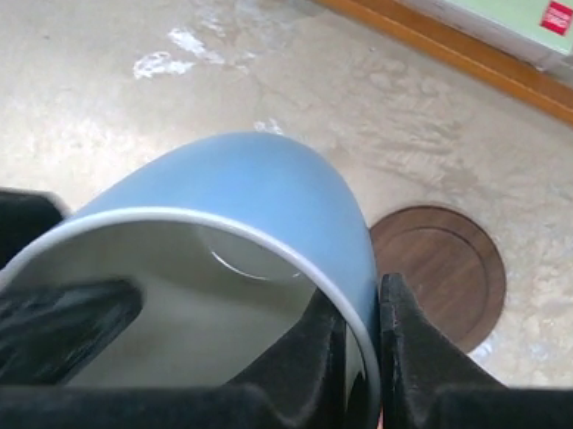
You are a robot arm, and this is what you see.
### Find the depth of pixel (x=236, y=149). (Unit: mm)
157 millimeters from the camera.

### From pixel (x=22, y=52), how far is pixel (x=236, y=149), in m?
Roughly 0.244 meters in a straight line.

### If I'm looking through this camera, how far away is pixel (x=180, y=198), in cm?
Roughly 11.6 centimeters from the viewpoint.

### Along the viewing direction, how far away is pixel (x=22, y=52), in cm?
34.7 centimeters.

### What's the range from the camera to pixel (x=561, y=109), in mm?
Estimated at 279 millimeters.

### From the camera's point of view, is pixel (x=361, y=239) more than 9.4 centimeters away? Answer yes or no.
Yes

